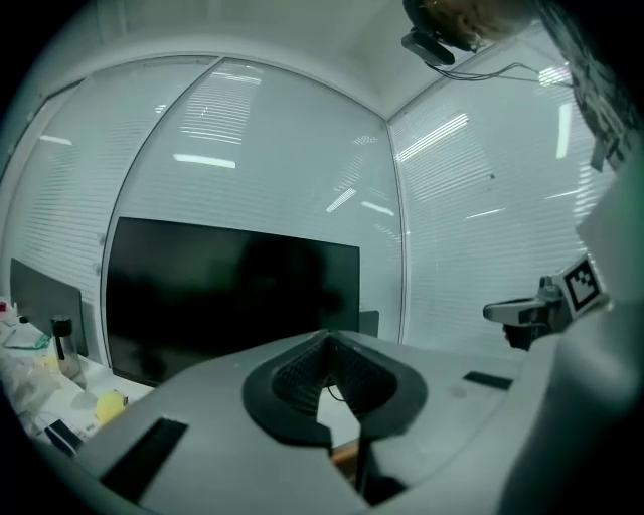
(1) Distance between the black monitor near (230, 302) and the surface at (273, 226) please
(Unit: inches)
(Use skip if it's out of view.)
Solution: 11.6
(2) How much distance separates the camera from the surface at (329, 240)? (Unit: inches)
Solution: 22.7
